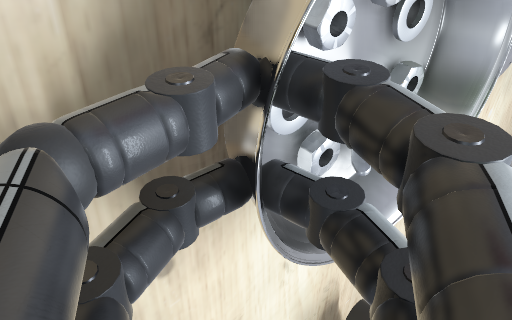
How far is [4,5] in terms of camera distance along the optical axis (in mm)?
119

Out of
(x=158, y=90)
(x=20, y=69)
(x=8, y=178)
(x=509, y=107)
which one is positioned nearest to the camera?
(x=8, y=178)

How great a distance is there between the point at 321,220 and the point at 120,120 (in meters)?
0.063

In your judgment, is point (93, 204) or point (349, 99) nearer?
point (349, 99)

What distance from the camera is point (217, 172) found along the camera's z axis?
0.136 metres

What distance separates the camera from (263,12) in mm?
124

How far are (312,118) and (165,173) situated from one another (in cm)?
9.1

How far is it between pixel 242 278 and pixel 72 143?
20.1 cm

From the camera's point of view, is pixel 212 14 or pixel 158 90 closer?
pixel 158 90

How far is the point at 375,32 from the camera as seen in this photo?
0.179 meters

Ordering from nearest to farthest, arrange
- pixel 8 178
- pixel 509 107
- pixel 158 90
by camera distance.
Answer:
pixel 8 178 < pixel 158 90 < pixel 509 107

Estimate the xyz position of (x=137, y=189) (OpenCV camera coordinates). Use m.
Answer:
(-0.048, 0.012, 0.179)

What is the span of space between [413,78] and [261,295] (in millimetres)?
169

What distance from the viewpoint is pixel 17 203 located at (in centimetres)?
6.3

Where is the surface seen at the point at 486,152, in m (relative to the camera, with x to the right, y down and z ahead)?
(0.039, -0.001, 0.075)

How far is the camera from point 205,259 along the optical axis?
0.231 meters

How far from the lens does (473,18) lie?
20.1cm

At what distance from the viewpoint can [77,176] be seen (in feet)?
0.263

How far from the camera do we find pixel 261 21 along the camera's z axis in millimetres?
123

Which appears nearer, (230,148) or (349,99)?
(349,99)

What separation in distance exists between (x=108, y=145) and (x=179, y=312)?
0.171 m

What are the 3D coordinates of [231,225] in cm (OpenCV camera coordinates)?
(-1.3, 3.5, 23.6)
